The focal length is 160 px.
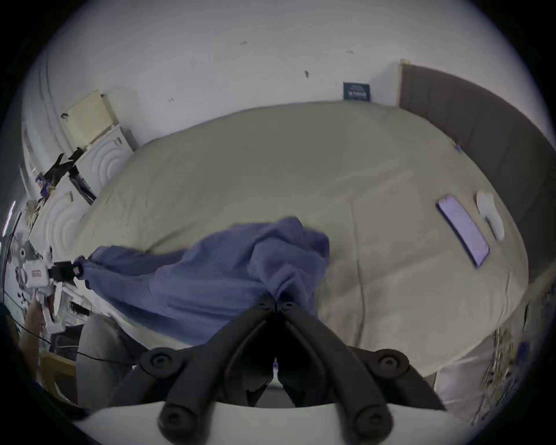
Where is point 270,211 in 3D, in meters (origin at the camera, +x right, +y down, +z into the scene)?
(-0.014, -0.021, 0.292)

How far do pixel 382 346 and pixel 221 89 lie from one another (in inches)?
52.29

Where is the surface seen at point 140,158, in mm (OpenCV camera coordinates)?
(-913, -432, 789)

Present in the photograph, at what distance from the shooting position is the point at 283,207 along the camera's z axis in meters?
0.292

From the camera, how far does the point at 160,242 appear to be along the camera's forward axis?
0.952 ft

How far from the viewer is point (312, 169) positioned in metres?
0.347

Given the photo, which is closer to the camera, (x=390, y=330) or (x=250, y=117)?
(x=390, y=330)

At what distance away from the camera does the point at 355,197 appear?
28.0cm

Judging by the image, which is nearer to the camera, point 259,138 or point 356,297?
point 356,297

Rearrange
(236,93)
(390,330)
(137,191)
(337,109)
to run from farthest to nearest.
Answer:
1. (236,93)
2. (337,109)
3. (137,191)
4. (390,330)

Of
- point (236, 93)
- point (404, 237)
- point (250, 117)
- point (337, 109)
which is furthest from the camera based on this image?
point (236, 93)

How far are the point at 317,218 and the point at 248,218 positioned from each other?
121mm

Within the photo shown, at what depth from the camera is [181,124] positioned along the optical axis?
0.997m

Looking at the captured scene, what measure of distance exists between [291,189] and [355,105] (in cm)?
75.8

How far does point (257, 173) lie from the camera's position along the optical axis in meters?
0.372

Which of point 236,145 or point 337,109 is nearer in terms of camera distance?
point 236,145

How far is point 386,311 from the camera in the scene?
0.163 metres

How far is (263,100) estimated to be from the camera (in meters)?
0.868

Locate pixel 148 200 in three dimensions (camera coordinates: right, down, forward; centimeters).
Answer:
(-40.2, -7.0, 40.7)

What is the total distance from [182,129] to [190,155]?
2.667ft

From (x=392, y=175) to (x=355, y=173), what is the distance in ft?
0.291

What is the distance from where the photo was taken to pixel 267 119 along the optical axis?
652mm

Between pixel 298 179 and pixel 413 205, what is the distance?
0.238 meters
